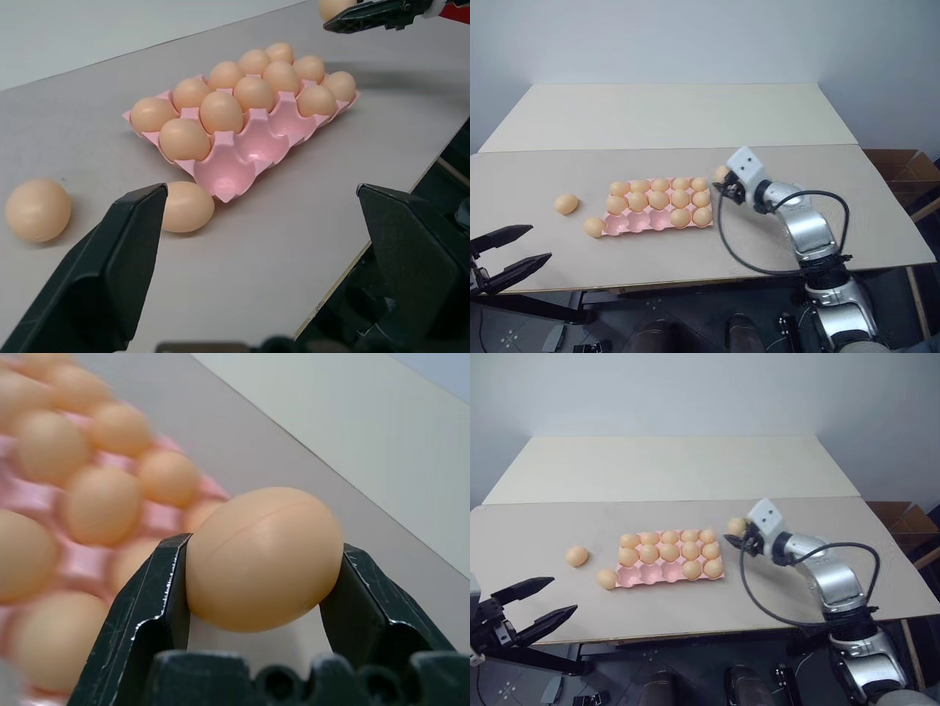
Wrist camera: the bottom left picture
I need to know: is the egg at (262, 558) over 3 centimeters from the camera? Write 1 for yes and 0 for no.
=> 1
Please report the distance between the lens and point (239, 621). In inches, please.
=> It's 2.9 inches away.
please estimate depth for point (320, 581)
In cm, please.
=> Looks like 7.4 centimeters.
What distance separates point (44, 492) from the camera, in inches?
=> Looks like 6.0 inches.
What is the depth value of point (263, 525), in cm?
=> I'd say 7.2 centimeters.
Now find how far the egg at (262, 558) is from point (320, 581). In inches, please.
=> Around 0.7 inches.
